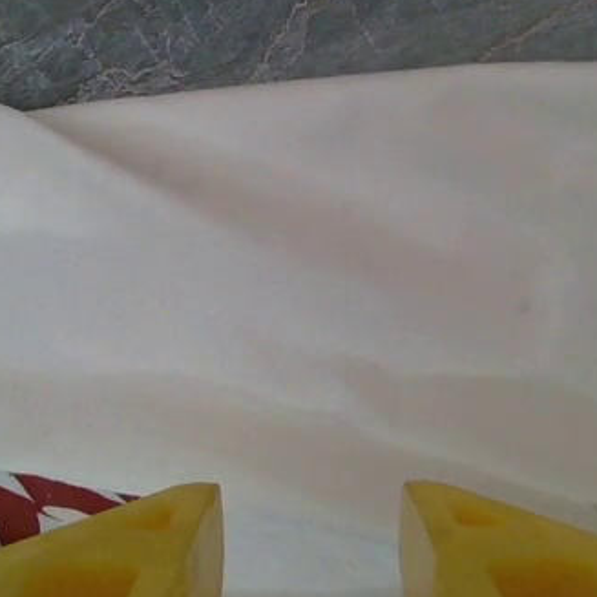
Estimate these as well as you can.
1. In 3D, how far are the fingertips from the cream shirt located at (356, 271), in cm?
6.5
